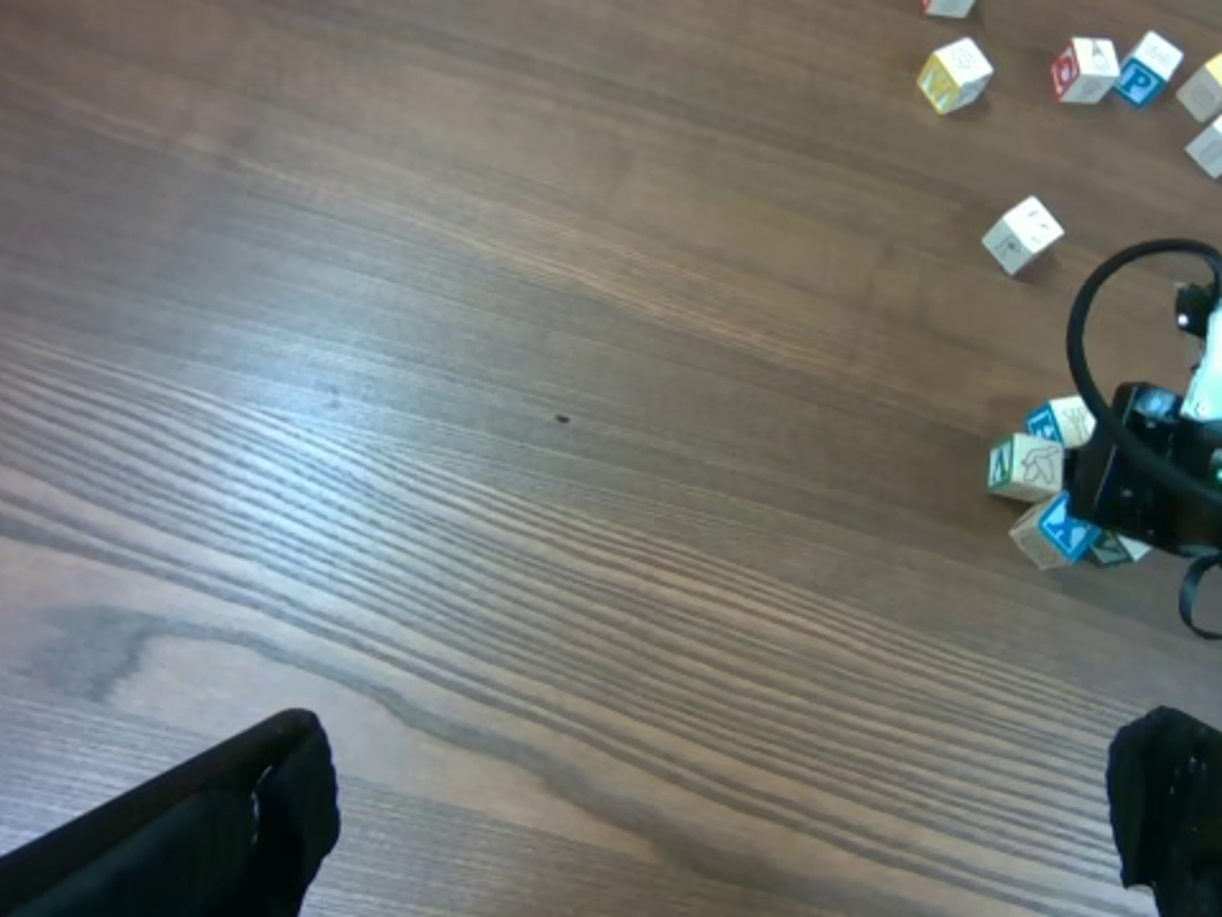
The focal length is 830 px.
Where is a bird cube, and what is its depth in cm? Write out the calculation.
Position in the image: (958, 72)
Edges: (942, 48), (969, 103)
Apparent size = √((969 - 942)² + (103 - 48)²) = 61 px
True size ≈ 3.8 cm
Distance = focal length · true size / apparent size = 830 · 3.8 / 61 = 51.7 cm
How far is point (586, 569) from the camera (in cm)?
42.5
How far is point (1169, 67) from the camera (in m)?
0.56
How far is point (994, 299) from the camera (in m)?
0.51
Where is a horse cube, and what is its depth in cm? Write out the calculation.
Position in the image: (1083, 67)
Edges: (1052, 71), (1118, 71)
Apparent size = 1118 - 1052 = 66 px
True size ≈ 4.2 cm
Distance = focal length · true size / apparent size = 830 · 4.2 / 66 = 52.8 cm
